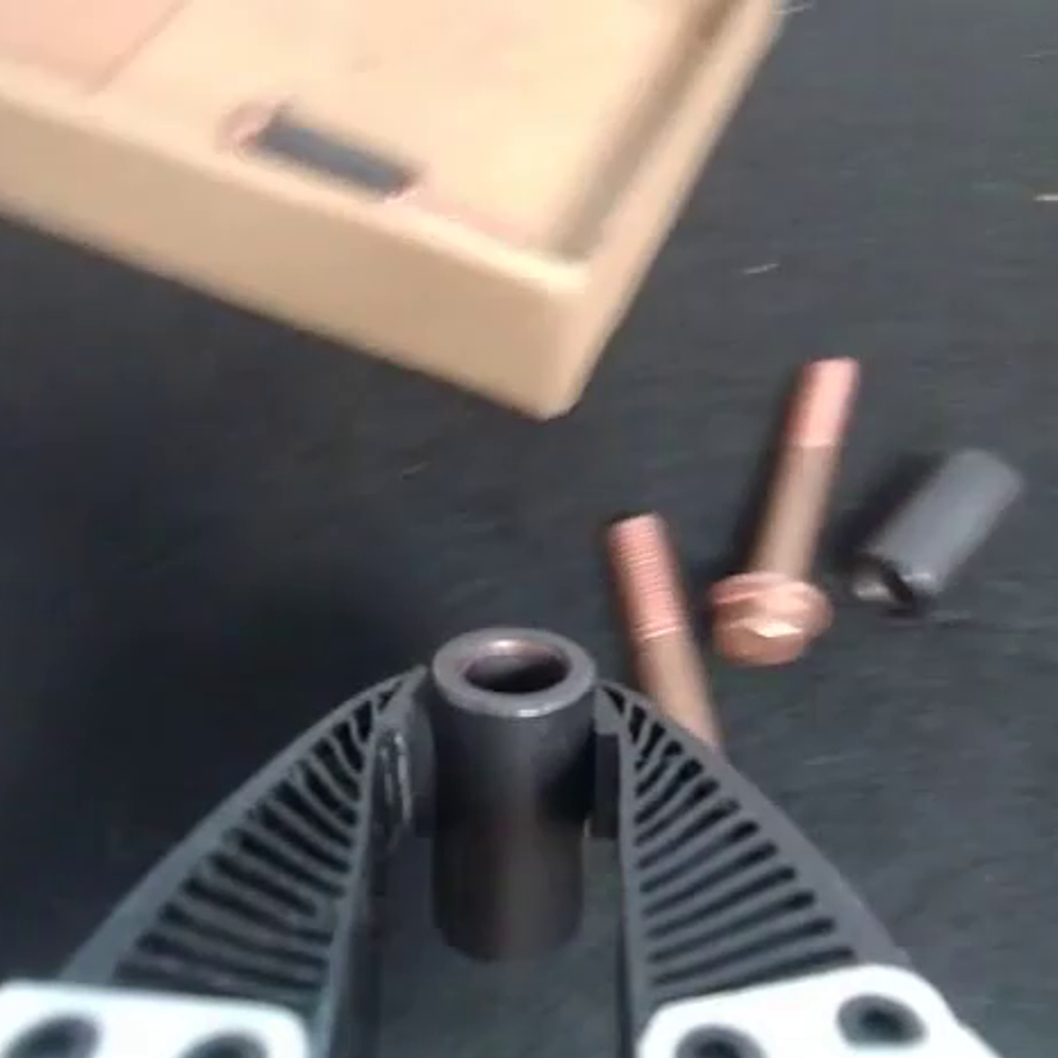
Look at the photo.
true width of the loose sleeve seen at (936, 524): 0.02 m
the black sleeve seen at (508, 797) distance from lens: 0.12 m
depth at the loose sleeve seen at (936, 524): 0.22 m
